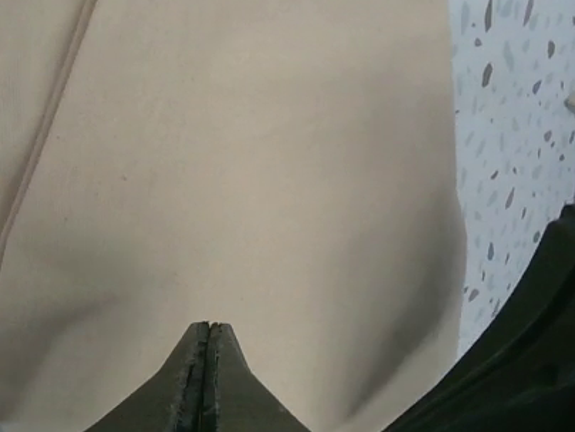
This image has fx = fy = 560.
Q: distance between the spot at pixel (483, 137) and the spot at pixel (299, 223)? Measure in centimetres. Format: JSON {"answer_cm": 27.1}
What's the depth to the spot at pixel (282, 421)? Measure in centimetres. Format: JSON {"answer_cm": 8.2}
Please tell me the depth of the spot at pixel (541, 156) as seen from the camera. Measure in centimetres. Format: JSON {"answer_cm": 58.2}
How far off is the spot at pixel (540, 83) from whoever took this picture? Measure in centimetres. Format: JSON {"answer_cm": 53.1}
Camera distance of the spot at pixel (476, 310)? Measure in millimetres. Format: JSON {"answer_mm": 544}
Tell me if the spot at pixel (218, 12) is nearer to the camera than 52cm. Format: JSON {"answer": true}
